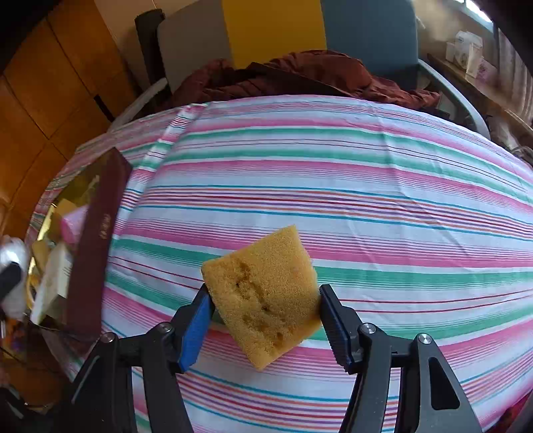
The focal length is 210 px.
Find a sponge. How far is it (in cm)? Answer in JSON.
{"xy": [263, 299], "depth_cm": 10.5}
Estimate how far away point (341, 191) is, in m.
0.184
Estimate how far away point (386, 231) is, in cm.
15.8
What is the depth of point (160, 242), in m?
0.192
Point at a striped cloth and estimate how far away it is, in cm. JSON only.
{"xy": [366, 200], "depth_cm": 17.5}
